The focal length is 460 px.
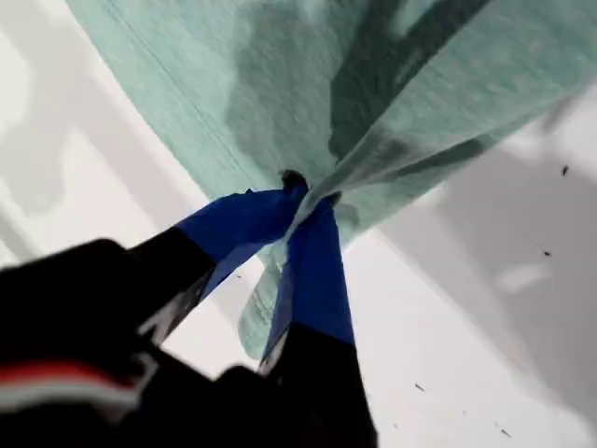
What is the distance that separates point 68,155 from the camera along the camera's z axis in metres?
0.243

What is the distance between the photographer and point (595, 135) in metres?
0.114

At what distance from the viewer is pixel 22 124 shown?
24.5 cm

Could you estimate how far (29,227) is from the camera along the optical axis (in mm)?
302

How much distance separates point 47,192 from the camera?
271mm

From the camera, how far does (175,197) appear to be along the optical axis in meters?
0.223

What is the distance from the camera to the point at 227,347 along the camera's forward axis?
0.894 ft
